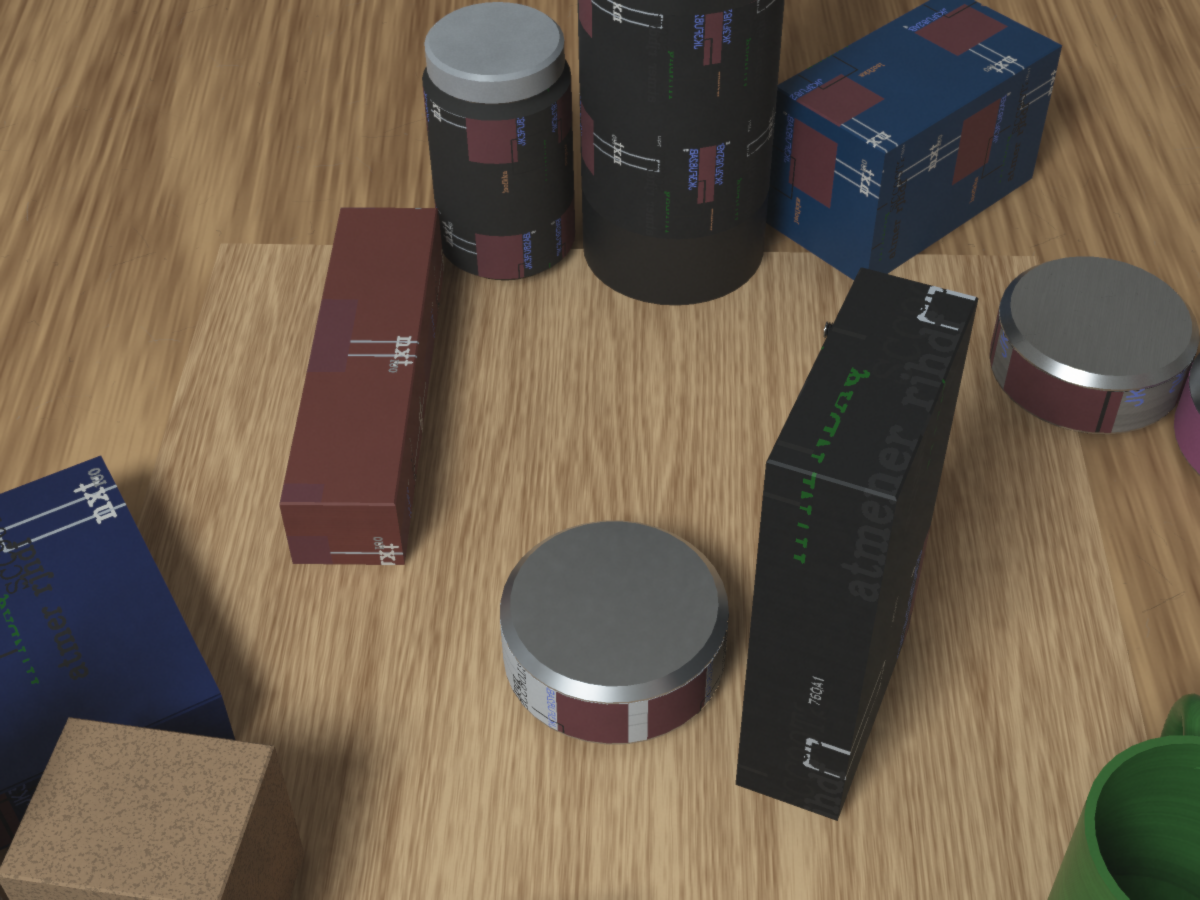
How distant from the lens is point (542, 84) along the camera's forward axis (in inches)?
28.00

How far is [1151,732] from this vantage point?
61.1cm

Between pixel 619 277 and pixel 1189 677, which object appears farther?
pixel 619 277

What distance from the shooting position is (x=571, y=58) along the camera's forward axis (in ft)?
3.006

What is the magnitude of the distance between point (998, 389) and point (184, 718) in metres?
0.377

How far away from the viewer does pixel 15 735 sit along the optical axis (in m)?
0.576

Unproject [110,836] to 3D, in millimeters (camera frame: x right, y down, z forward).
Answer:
(-150, 118, 504)

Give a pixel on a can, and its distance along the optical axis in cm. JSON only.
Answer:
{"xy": [1093, 345], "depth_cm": 70.0}

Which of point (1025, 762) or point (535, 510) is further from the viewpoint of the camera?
point (535, 510)

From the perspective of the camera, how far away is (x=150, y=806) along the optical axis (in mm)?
511

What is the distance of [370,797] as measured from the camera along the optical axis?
0.593 meters

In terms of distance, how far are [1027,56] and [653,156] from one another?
19.5cm

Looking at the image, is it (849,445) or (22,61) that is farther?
(22,61)

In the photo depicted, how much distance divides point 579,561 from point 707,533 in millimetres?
76

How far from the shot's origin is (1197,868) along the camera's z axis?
54.9 centimetres

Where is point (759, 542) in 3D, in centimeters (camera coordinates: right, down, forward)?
(4.8, 2.8, 49.5)

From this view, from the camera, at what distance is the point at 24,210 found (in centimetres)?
82.8

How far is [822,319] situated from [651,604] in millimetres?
214
